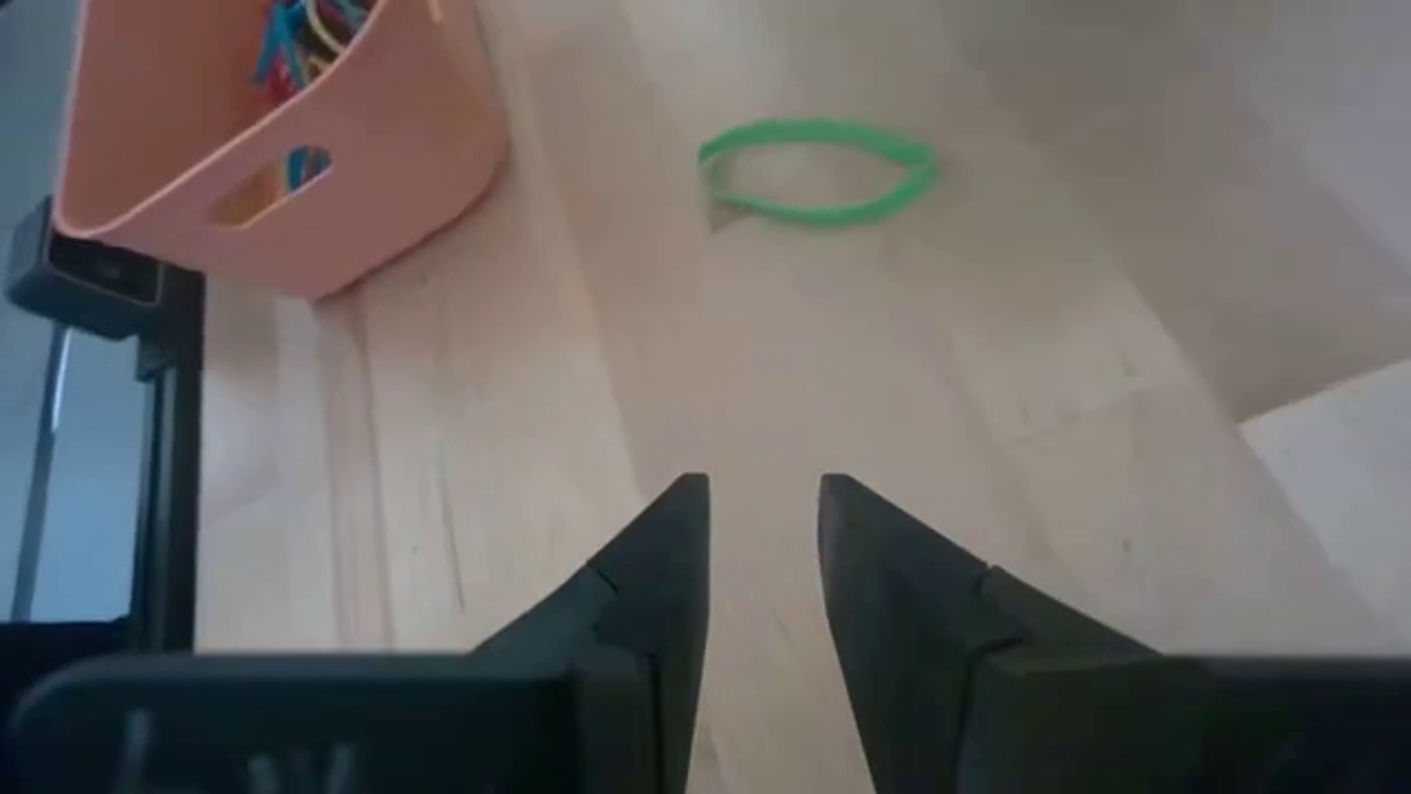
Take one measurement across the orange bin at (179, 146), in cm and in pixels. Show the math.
Real size ≈ 15.1 cm
Opposite edges: (67, 148), (505, 148)
Apparent size = 505 - 67 = 438 px
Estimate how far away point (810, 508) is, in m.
0.187
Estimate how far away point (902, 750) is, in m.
0.077
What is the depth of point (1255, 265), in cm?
16.6
